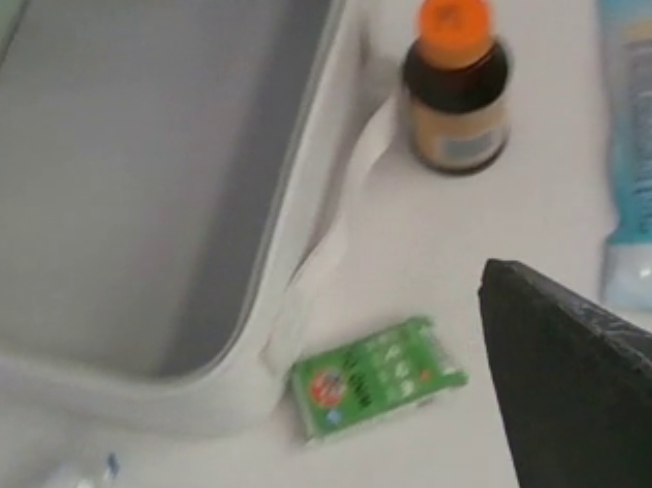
<question>Tell me the distance between the camera and pixel x=133, y=350.</question>
<answer>416 millimetres.</answer>
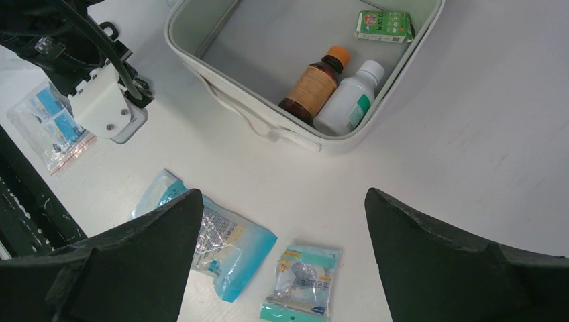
<question>Tell me the distance between the camera and pixel x=404, y=103.</question>
<answer>367 millimetres.</answer>
